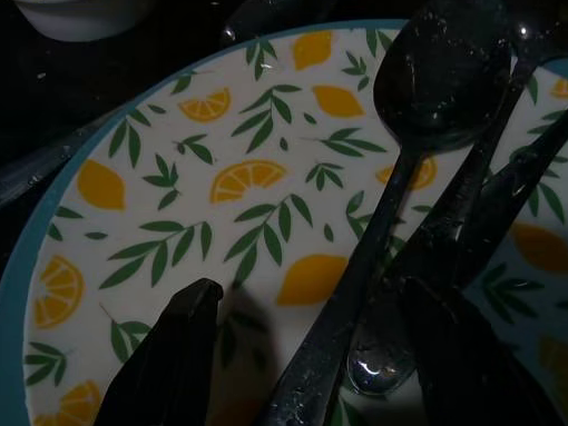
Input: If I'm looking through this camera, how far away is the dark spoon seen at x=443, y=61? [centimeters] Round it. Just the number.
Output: 15
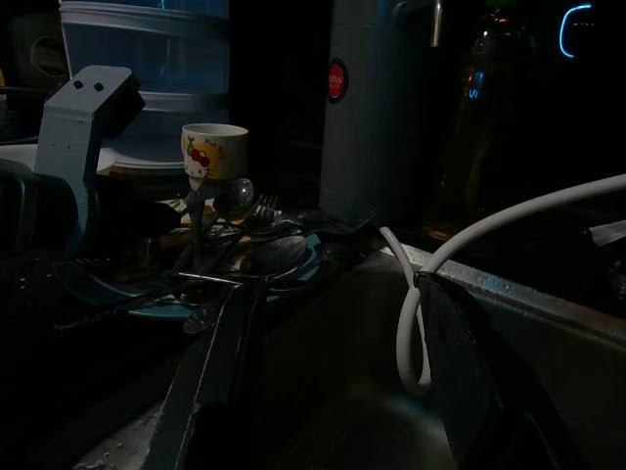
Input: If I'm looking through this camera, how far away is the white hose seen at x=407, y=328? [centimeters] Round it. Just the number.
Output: 31
